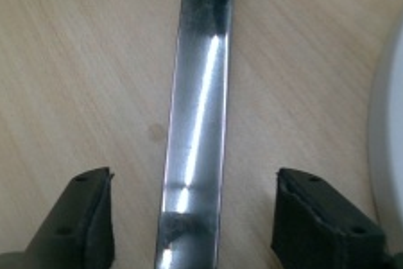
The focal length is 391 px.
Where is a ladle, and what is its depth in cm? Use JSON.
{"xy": [192, 165], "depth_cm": 11.8}
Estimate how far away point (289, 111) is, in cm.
12.6
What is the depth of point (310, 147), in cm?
12.2
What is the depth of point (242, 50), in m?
0.133
